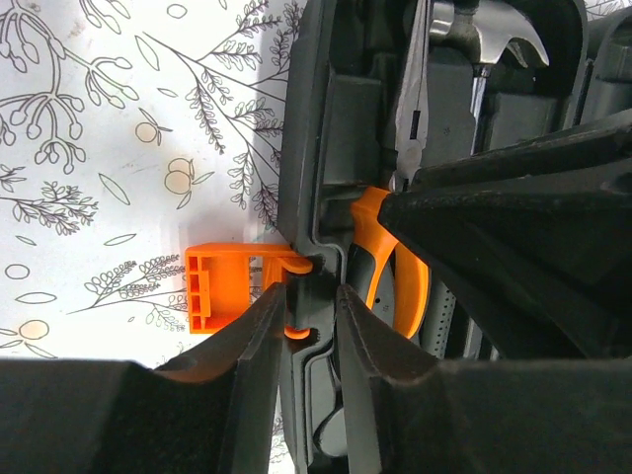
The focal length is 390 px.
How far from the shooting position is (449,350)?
0.715ft

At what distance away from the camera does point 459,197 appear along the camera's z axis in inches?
4.30

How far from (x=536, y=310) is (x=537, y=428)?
0.091 meters

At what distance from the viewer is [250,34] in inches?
5.50

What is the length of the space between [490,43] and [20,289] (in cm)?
20.4

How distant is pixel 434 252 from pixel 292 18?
0.102m

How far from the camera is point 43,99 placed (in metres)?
0.118

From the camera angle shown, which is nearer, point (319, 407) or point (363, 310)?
point (363, 310)

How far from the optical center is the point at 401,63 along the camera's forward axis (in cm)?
14.3

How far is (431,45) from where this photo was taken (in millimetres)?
152

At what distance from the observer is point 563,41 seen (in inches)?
6.85

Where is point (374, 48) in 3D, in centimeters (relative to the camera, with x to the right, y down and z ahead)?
(2.1, -7.3, 14.3)

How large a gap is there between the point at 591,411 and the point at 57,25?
15.3 centimetres

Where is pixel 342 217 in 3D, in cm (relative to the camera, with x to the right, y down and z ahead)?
(1.0, -1.0, 15.3)

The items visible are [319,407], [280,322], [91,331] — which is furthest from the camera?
[319,407]

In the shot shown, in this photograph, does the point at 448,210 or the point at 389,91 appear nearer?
the point at 448,210

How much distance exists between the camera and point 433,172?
138 millimetres

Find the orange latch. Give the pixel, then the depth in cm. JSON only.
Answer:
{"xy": [212, 285], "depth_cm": 15.7}
